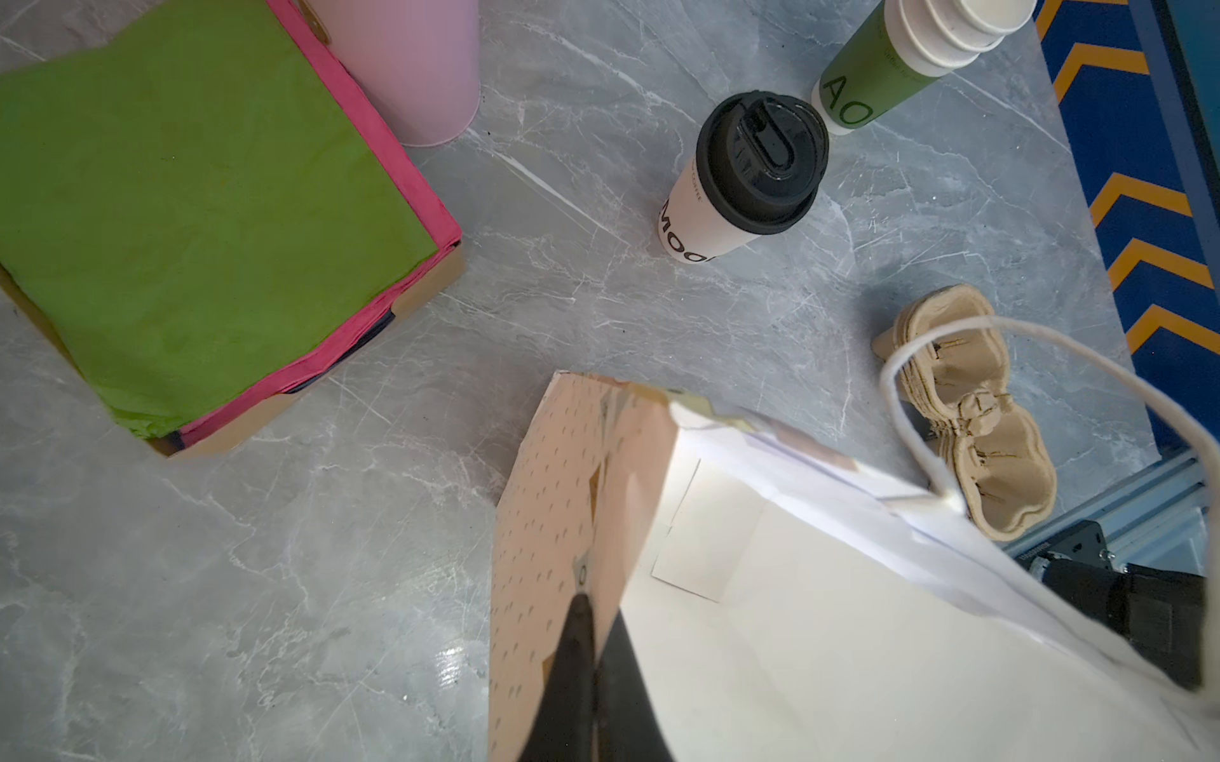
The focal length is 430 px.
What's the depth of the black lid in this frame? No need to be exact.
269 millimeters from the camera.
Would the black lid go between two walls 60 millimeters apart? (Y/N)
N
